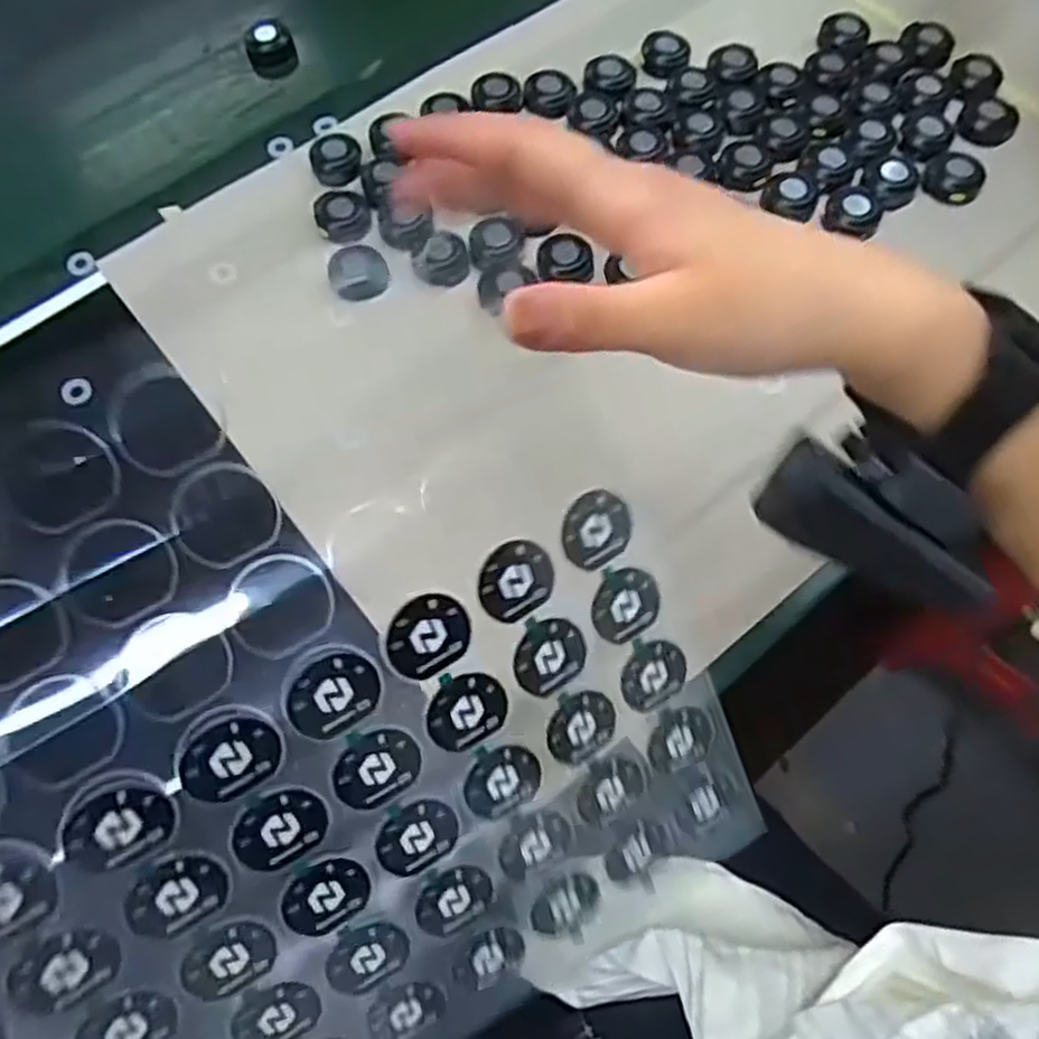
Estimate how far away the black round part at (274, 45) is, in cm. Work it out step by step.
Opposite edges: (262, 20), (278, 78)
Real size ≈ 3.9 cm
Size in the image = √((278 - 262)² + (78 - 20)²) = 60 px
Focal length ≈ 820 px
Depth = focal length · real size / size in the image = 820 · 3.9 / 60 = 53.3 cm
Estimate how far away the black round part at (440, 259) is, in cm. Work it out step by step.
Opposite edges: (411, 259), (470, 259)
Real size ≈ 3.1 cm
Size in the image = 470 - 411 = 59 px
Depth = focal length · real size / size in the image = 820 · 3.1 / 59 = 43.1 cm
